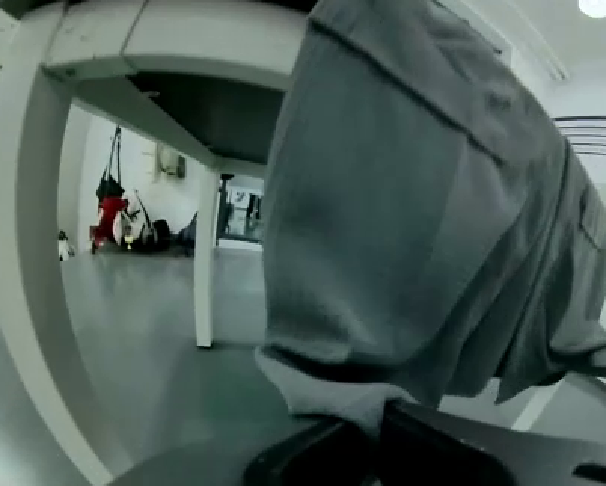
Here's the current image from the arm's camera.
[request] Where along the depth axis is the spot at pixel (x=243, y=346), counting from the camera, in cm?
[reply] The spot at pixel (x=243, y=346) sits about 97.8 centimetres away.
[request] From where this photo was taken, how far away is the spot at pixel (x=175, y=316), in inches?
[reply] 44.5 inches.
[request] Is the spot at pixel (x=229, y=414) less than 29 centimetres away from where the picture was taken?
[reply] No
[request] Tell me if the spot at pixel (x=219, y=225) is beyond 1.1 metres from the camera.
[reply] Yes
